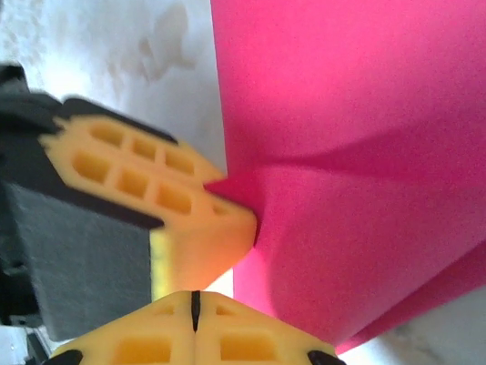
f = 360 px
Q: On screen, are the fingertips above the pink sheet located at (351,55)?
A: no
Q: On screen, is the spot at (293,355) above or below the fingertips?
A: below
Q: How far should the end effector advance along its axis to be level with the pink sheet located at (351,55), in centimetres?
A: around 2.0 cm
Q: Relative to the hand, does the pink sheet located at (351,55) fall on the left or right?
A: right
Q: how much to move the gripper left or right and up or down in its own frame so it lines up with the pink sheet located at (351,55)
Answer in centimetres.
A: right by 3.7 cm / up by 6.1 cm
